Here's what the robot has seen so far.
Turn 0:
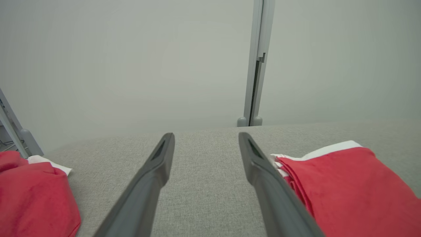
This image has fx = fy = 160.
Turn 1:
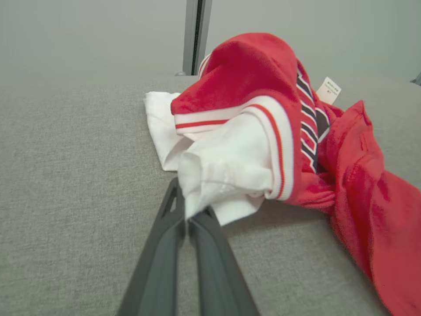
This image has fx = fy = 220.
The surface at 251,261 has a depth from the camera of 14.5 cm.
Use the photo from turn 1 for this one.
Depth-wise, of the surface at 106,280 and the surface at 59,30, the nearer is the surface at 106,280.
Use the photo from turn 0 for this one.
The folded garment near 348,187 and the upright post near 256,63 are 57.3 cm apart.
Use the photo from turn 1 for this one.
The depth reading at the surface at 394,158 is 25.2 cm.
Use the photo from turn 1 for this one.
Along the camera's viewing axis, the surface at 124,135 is 21.5 cm out.
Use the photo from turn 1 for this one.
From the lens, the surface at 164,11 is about 56.3 cm away.
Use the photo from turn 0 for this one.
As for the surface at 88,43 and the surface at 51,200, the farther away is the surface at 88,43.
